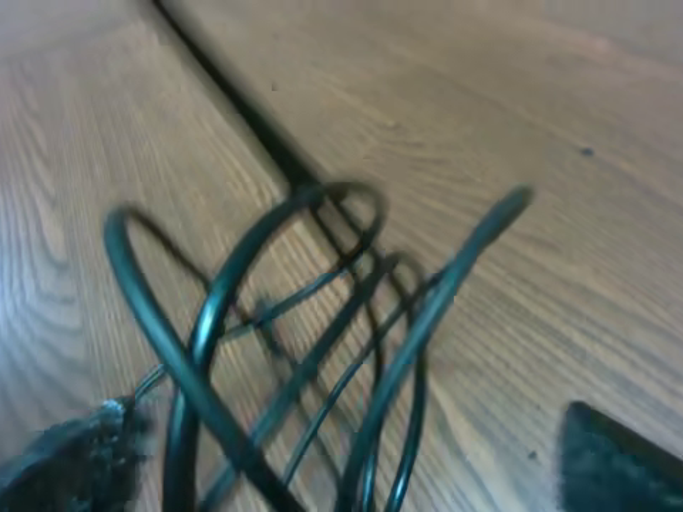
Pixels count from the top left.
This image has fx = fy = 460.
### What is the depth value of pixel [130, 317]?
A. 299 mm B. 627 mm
A

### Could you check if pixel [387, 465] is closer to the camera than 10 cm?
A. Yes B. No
B

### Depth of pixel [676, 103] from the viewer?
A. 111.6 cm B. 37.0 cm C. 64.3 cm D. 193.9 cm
B

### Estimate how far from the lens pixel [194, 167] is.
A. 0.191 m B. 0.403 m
B

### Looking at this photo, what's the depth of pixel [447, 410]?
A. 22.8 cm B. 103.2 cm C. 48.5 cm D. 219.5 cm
A

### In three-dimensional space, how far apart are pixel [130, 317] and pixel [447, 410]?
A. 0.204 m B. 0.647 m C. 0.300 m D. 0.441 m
A

